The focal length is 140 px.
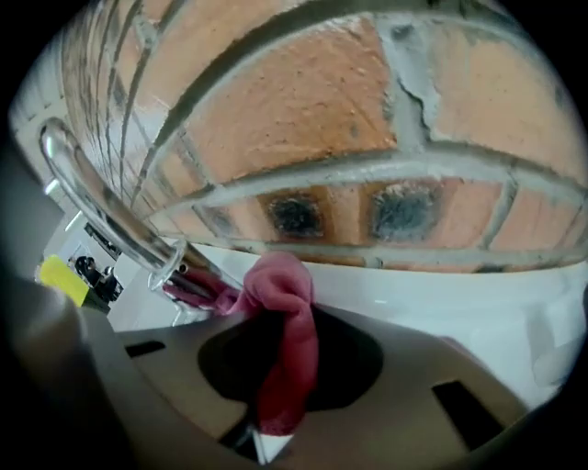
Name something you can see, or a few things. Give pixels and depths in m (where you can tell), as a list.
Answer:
- faucet (102, 213)
- cloth (299, 343): 0.082 m

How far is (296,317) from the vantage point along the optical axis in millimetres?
86

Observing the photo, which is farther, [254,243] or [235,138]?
[254,243]

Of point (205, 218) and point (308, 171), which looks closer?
point (308, 171)

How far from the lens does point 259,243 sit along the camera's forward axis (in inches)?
4.91

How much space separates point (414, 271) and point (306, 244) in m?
0.086

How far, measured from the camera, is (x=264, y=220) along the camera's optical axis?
9.9cm

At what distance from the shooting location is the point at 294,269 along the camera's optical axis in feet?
0.331

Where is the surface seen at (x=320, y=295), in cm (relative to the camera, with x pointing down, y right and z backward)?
(5.4, 2.2, -11.2)

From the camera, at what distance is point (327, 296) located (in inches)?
4.31

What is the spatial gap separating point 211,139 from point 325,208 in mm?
75

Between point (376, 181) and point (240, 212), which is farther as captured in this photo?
point (240, 212)

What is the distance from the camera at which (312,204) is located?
0.246ft

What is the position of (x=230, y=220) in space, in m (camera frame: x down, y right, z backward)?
(-0.010, -0.056, -0.115)

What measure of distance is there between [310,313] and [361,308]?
41 millimetres

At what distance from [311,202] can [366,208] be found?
0.094ft

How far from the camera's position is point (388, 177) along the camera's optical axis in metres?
0.050

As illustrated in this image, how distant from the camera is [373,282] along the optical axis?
0.096 metres
